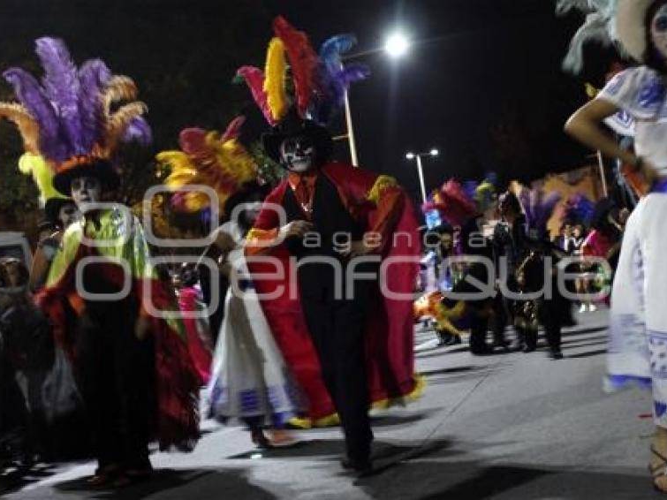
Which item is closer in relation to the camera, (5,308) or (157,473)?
(157,473)

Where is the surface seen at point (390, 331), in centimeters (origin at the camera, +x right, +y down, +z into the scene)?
(32, 46, 564)

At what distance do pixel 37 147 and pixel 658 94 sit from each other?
3.66m

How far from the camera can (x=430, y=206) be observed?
13.6 m

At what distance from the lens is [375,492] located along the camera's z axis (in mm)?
4756

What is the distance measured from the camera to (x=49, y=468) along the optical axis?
7034mm

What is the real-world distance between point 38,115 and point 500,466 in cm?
333

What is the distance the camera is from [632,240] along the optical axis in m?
4.12

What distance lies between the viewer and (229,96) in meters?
22.1

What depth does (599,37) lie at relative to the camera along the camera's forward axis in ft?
25.6

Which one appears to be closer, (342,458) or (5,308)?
(342,458)

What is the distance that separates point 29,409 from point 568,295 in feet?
23.8

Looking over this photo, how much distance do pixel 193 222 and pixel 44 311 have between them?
2.68 m

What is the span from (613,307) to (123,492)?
2960 millimetres

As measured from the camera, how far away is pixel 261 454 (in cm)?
642

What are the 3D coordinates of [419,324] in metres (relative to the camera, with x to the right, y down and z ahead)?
(1.65, 1.44, 19.37)

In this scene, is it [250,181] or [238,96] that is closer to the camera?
[250,181]

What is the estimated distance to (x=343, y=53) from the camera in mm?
5864

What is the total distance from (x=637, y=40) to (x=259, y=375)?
3.20 metres

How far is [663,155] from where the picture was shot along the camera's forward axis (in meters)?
4.03

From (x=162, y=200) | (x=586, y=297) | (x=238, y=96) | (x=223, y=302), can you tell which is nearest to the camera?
(x=223, y=302)

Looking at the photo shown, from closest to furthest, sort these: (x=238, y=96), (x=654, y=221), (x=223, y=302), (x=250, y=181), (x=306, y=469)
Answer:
(x=654, y=221), (x=306, y=469), (x=250, y=181), (x=223, y=302), (x=238, y=96)

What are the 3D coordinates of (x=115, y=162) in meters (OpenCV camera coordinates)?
(-1.32, -0.53, 6.08)
